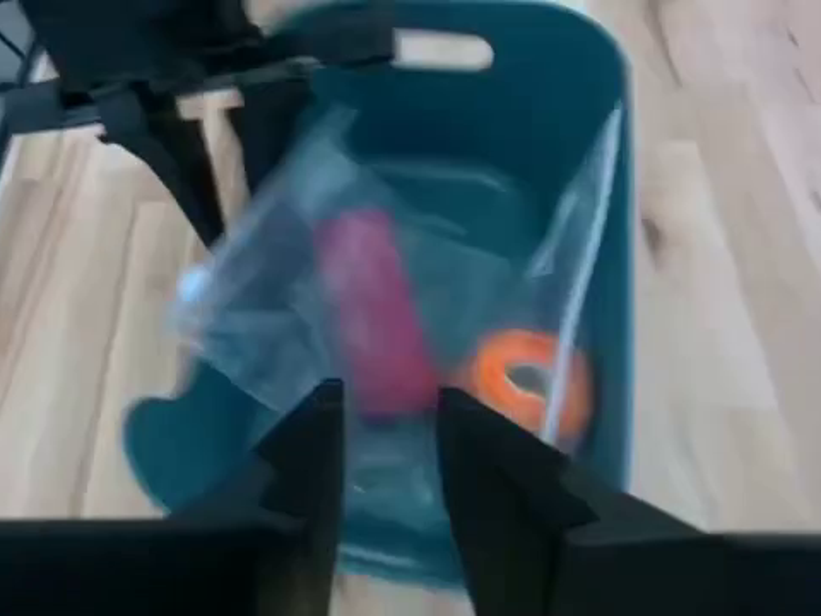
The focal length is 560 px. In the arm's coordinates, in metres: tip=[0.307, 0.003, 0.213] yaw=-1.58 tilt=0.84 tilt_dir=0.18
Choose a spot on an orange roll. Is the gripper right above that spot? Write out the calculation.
Orange roll: pixel (513, 349)
Going straight down, the gripper lands at: (445, 520)
Offset right in the picture ≈ 0.036 m
Offset up in the picture ≈ 0.052 m
Picture right, in the arm's axes = (cos(yaw), sin(yaw)) = (cos(-1.58), sin(-1.58)) = (-0.009, -1.000)
Picture up, in the arm's axes = (-sin(yaw), cos(yaw)) = (1.000, -0.009)
Move = offset right × picture right + offset up × picture up = 0.036 × (-0.009, -1.000) + 0.052 × (1.000, -0.009) = (0.052, -0.036) m
Target = tip + move = (0.307, 0.003) + (0.052, -0.036) = (0.359, -0.033) m
Distance to move = √(0.052² + (-0.036)²) = 0.063 m
Lined up (within 0.02 m)? 0.063 ≥ 0.02, so no
